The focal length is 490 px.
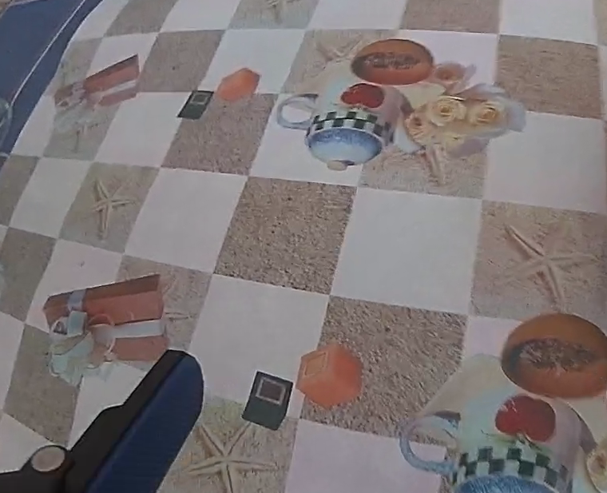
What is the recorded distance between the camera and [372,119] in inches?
10.99

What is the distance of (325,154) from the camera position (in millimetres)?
278

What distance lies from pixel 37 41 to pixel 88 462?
53.3cm

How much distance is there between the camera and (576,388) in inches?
7.36

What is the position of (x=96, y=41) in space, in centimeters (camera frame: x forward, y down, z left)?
(39.7, -18.0, 19.9)

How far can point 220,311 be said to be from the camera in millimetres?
254

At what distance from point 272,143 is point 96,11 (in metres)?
0.290

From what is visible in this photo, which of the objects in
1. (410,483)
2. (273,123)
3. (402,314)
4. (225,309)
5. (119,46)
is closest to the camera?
(410,483)

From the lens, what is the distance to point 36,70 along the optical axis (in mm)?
427

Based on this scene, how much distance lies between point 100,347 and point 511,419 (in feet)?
0.727

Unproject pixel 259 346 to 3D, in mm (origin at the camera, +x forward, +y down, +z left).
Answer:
(240, 49, 22)

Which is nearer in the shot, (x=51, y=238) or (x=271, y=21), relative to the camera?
(x=51, y=238)

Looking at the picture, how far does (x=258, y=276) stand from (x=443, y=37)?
0.193 m

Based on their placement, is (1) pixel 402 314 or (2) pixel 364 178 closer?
(1) pixel 402 314

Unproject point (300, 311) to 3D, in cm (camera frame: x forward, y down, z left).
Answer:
(24.2, 3.2, 0.2)

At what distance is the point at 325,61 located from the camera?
31.1 centimetres

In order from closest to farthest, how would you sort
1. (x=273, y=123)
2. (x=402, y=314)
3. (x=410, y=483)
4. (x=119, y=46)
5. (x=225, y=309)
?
(x=410, y=483) < (x=402, y=314) < (x=225, y=309) < (x=273, y=123) < (x=119, y=46)

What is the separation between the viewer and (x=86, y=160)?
0.338 meters

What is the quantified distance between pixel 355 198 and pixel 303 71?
0.109 m

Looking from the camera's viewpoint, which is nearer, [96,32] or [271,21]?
[271,21]

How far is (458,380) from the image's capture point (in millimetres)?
205

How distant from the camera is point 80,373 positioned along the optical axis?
0.264 m

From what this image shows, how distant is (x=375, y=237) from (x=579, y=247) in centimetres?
10.3
